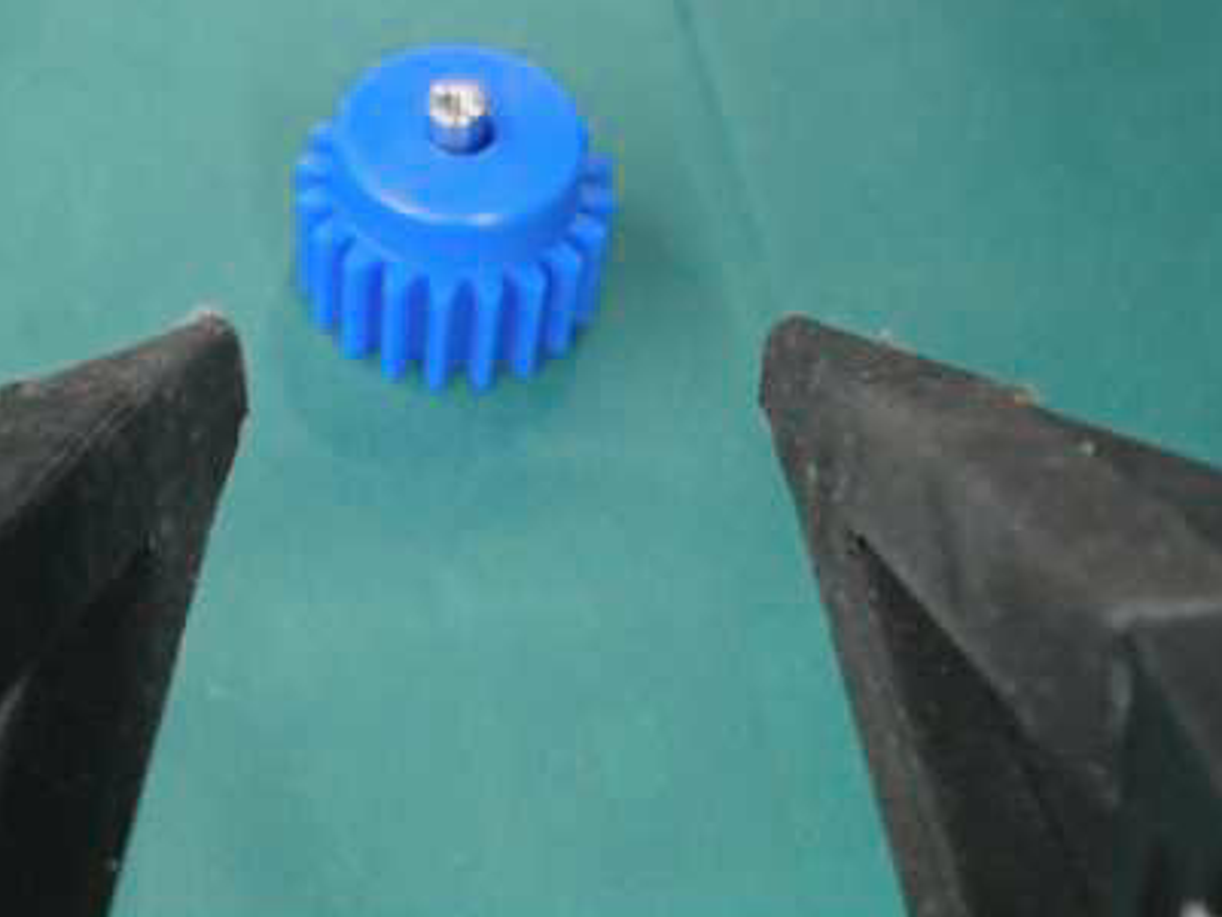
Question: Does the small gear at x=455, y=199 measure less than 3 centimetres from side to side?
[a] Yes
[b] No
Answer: b

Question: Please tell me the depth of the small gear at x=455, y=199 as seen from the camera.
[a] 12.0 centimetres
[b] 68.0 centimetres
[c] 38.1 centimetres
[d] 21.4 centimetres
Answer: c

